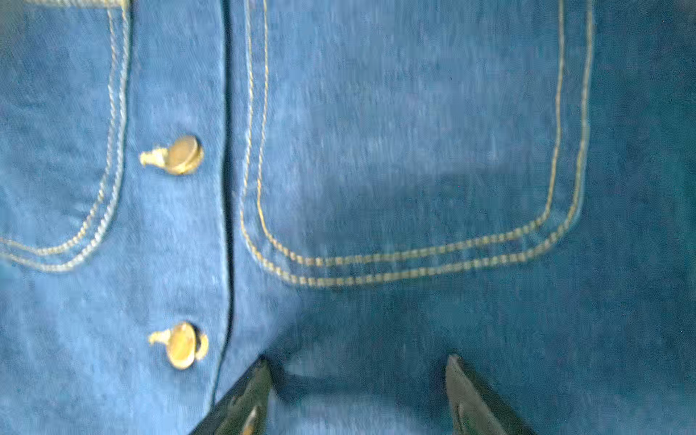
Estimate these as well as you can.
What's the z-distance of point [623, 186] from the camera (inches)? Leave out the unit.
3.3
Estimate how far point [155, 339] lies from point [129, 254] in the physical scene. (Unit: inches) Leave out the unit.
1.4
how much further back is point [129, 254] compared to point [436, 375]
(Unit: inches) Leave out the unit.
0.8
Checking: how far is point [287, 239] from my camera right now (inches)? Leave out the unit.
3.7
